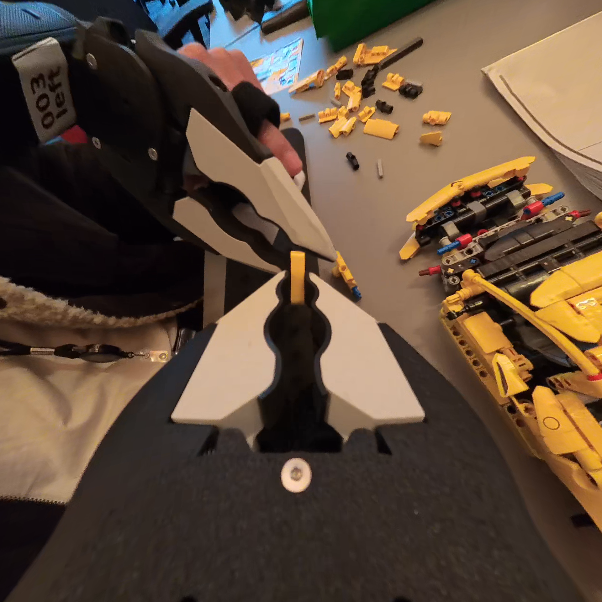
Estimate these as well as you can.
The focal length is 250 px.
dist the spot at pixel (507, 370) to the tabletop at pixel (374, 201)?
7.7 in.
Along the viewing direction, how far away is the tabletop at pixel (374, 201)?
10.6 in.
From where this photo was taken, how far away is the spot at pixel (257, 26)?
20.2 in.
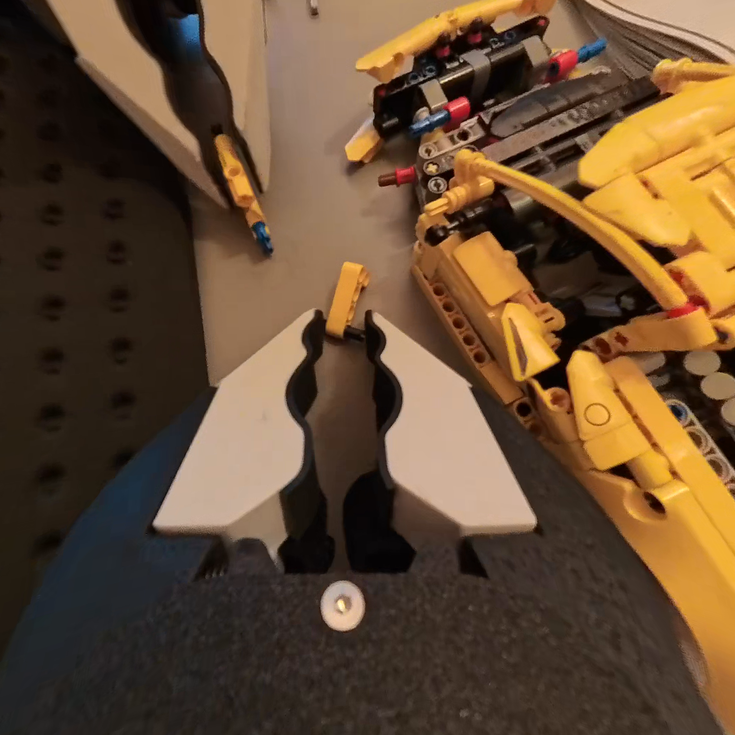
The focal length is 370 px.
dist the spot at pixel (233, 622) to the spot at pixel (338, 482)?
3.8 in.
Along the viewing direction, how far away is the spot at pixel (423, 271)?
5.8 in.
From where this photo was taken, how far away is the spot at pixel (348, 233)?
6.5 in.
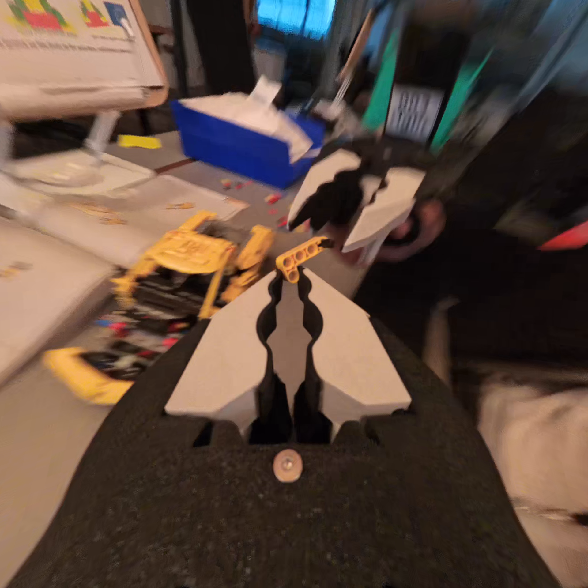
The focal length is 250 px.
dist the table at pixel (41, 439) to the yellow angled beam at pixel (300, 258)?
8.9 in.
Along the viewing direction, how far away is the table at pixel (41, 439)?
6.9 in.
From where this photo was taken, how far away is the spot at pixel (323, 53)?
196.3 in.
